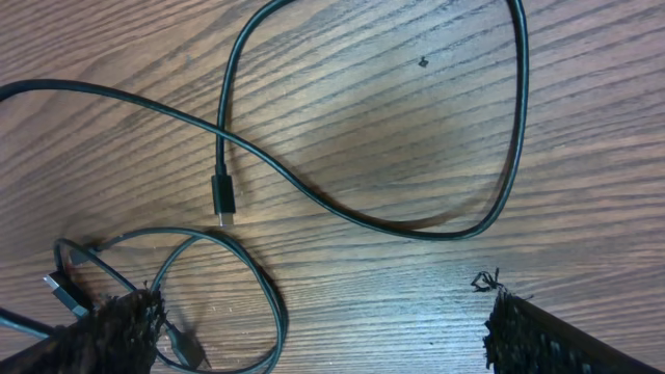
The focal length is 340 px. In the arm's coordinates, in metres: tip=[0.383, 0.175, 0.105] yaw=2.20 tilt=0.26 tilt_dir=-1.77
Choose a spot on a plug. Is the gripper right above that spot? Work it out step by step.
Plug: at (222, 182)
Spot straight below the gripper: (363, 202)
Error right in the picture ≈ -0.084 m
Error up in the picture ≈ 0.010 m
Picture right, in the arm's axes = (cos(yaw), sin(yaw)) = (cos(2.20), sin(2.20)) = (-0.589, 0.808)
Picture up, in the arm's axes = (-sin(yaw), cos(yaw)) = (-0.808, -0.589)
Move = error right × picture right + error up × picture up = -0.084 × (-0.589, 0.808) + 0.010 × (-0.808, -0.589) = (0.041, -0.074) m
Goal = tip + move = (0.383, 0.175) + (0.041, -0.074) = (0.424, 0.101) m
Length of the move = √(0.041² + (-0.074)²) = 0.085 m
Lined up (within 0.02 m)? 0.085 ≥ 0.02, so no
